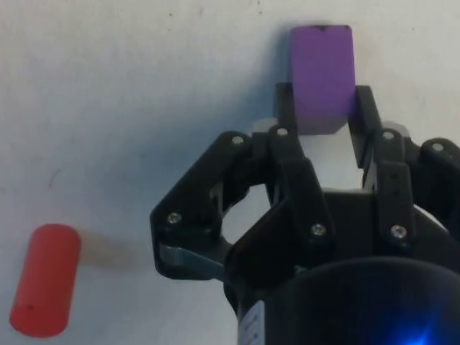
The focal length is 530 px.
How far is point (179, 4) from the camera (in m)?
0.25
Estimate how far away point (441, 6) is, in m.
0.26
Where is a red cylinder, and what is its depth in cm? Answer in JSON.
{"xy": [45, 289], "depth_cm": 27.6}
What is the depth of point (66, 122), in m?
0.28
